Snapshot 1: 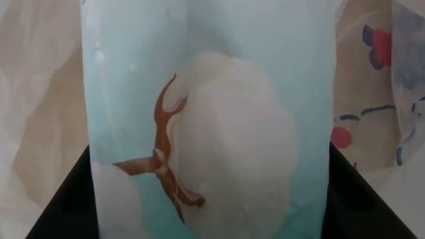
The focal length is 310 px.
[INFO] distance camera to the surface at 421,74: 168 mm
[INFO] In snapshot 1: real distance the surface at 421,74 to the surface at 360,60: 31 mm
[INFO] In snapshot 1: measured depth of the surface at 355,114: 180 mm
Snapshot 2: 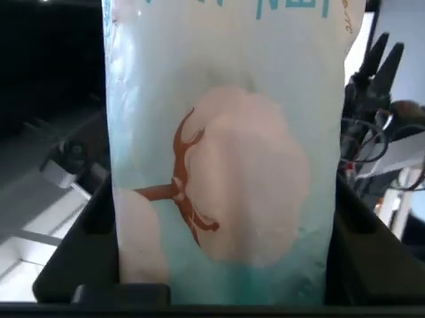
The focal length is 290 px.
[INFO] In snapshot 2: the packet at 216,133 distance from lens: 73 mm
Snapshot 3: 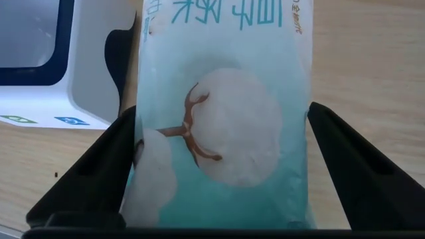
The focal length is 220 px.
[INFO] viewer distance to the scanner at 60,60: 130 mm
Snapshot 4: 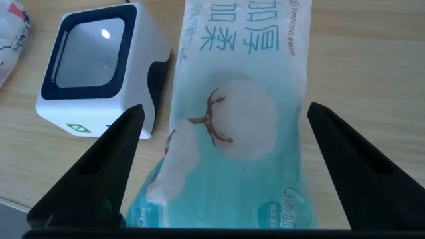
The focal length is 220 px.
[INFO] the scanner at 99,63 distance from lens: 192 mm
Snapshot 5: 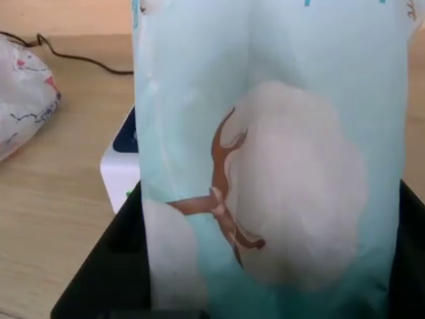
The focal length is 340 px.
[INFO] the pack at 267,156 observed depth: 77 mm
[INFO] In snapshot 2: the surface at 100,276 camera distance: 69 mm
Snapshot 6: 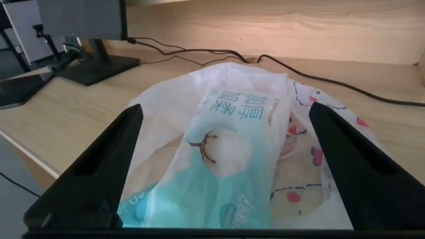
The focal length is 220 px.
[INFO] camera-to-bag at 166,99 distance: 270 mm
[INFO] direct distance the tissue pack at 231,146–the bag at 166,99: 129 mm
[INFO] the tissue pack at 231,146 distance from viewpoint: 173 mm
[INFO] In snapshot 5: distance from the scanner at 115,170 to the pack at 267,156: 176 mm
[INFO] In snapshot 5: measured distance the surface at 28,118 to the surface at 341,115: 384 mm
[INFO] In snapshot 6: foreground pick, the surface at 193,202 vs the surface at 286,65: the surface at 193,202
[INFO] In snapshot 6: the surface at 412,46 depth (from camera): 402 mm
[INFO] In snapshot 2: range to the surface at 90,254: 74 mm
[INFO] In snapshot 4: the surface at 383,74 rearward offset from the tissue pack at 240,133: 65 mm
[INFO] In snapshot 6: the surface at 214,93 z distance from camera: 252 mm
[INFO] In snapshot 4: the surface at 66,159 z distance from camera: 237 mm
